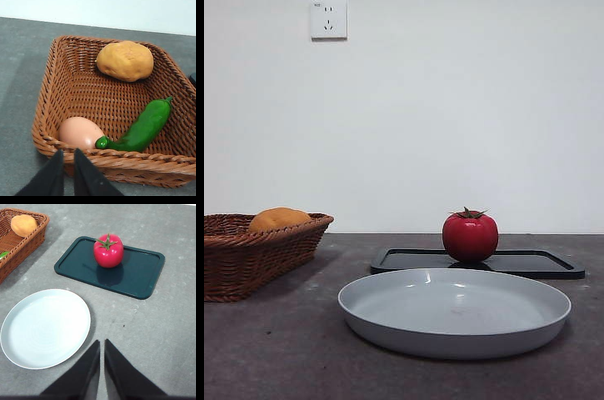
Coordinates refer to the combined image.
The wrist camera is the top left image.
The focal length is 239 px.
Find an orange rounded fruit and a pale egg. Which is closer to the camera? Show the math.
Orange rounded fruit: at (124, 60), depth: about 37.8 cm
Pale egg: at (80, 131), depth: about 24.4 cm
Comparison: 24.4 < 37.8
Closer to the camera: pale egg
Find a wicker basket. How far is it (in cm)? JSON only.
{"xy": [48, 87], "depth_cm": 28.2}
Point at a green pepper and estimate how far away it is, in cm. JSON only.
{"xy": [141, 127], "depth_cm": 27.8}
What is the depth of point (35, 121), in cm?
23.2
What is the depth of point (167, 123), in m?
0.319
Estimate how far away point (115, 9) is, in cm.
70.4
